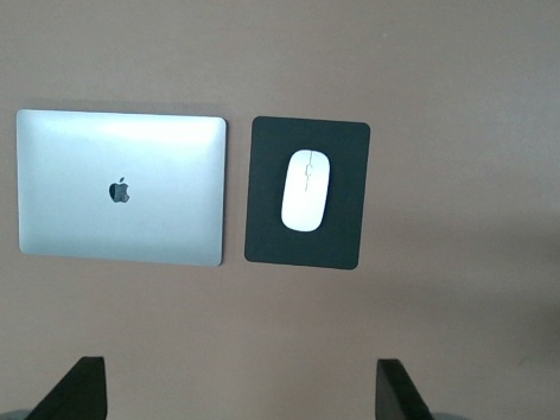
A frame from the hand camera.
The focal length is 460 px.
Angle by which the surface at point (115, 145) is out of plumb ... 89°
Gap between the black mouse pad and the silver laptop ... 3.3 centimeters
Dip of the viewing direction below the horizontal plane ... 82°
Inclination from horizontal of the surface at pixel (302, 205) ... 3°
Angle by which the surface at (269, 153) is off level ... 0°
